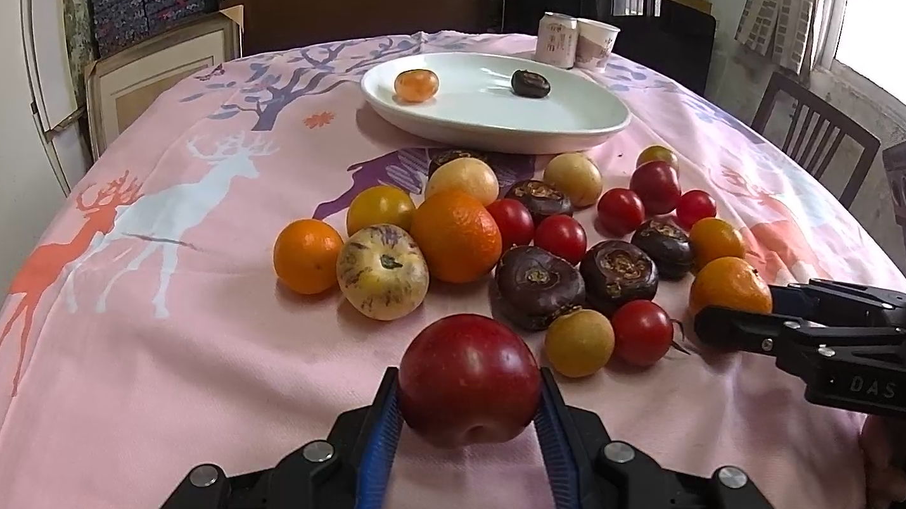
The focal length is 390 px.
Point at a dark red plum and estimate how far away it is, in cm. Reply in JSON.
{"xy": [470, 360], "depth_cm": 10.0}
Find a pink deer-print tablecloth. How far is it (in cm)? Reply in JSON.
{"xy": [156, 373], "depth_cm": 13.3}
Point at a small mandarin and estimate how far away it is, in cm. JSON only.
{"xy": [416, 85], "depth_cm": 33.3}
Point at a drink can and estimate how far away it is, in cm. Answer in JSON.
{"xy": [557, 40], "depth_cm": 51.5}
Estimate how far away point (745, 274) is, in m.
0.156
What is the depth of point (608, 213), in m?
0.229
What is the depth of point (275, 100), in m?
0.382
